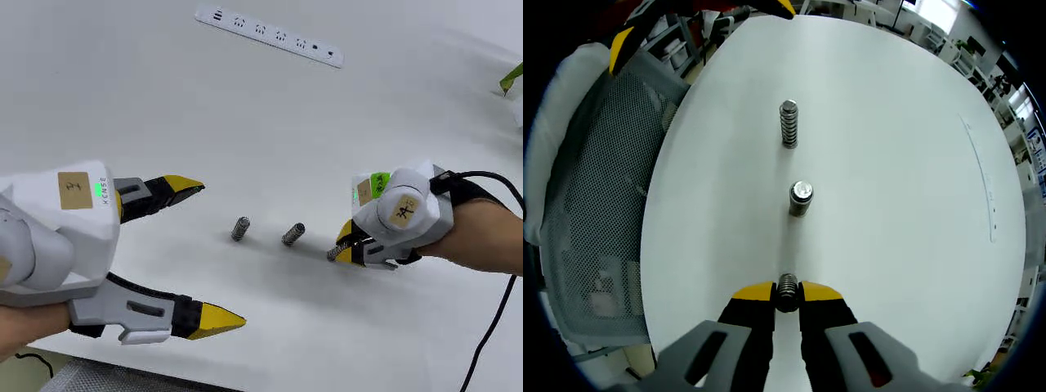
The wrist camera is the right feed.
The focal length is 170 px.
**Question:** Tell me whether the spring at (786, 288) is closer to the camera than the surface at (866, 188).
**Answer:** Yes

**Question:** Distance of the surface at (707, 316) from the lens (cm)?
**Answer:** 13.8 cm

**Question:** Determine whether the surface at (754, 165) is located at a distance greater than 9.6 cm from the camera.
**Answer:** Yes

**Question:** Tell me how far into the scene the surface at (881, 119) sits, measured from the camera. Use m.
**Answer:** 0.192 m

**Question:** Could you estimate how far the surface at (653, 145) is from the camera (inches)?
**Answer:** 8.1 in

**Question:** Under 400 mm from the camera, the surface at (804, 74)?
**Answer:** Yes

